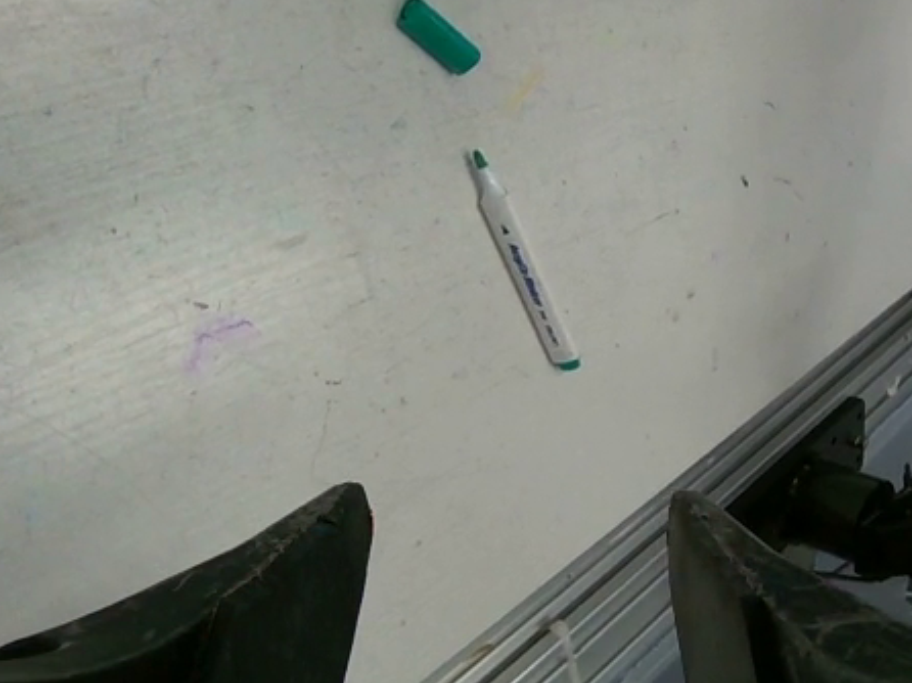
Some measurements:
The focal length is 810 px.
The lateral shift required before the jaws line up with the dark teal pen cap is 39 millimetres to the left.
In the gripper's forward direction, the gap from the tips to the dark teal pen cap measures 201 millimetres.
